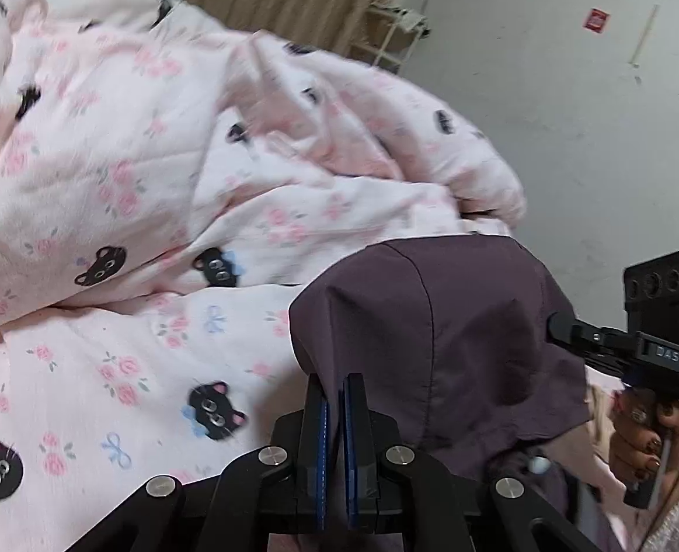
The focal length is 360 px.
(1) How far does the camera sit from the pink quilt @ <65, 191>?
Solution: 0.122m
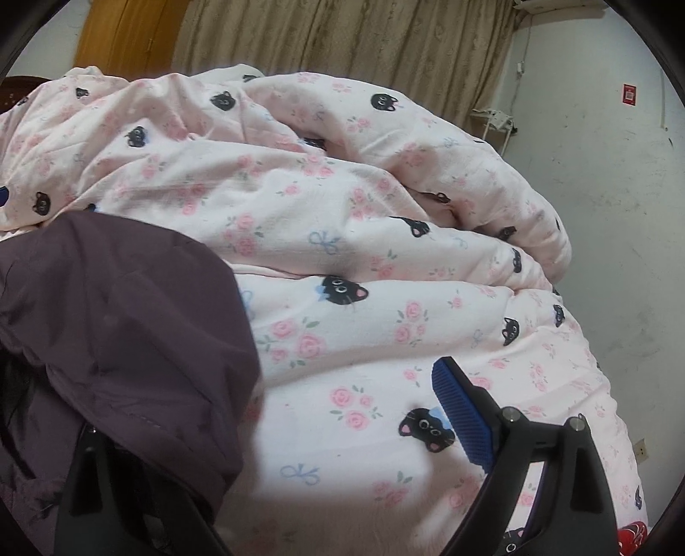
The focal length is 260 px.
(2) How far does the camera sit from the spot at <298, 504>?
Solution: 0.085m
